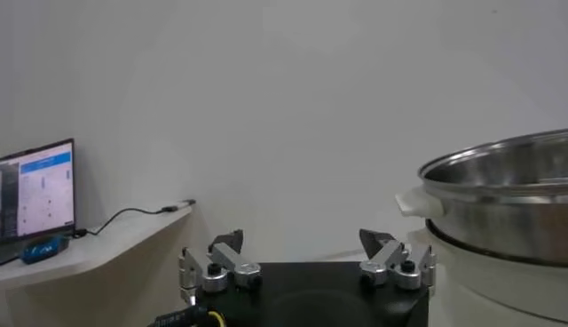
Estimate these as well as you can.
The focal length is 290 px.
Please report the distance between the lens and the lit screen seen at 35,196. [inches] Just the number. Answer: 29.7
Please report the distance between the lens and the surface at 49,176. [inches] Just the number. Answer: 29.9
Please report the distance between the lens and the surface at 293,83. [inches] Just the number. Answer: 27.1
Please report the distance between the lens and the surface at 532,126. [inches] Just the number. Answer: 24.7
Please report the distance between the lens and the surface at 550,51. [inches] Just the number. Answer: 23.9
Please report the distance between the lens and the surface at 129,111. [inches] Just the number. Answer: 29.6
